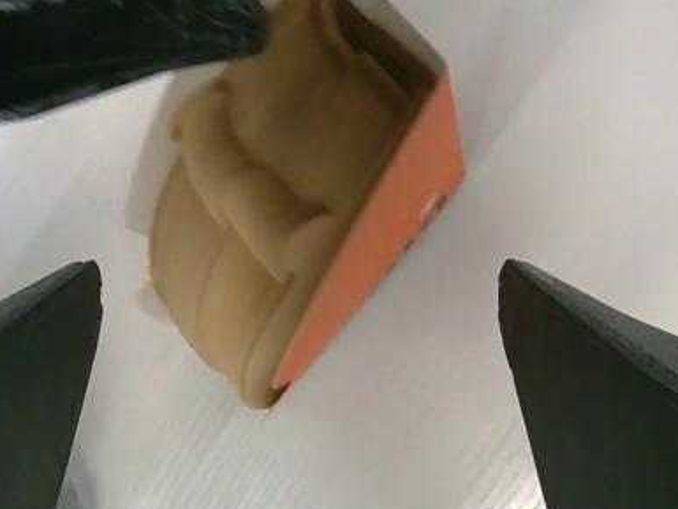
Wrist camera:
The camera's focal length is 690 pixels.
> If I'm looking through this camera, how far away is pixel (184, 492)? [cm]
29.5
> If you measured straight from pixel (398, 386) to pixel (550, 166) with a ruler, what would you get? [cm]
10.7
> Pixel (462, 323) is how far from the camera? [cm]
28.1
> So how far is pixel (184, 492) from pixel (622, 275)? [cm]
19.9
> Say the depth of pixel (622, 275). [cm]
27.3
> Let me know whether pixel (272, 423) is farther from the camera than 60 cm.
no
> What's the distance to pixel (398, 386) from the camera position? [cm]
28.4
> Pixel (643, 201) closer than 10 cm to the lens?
no
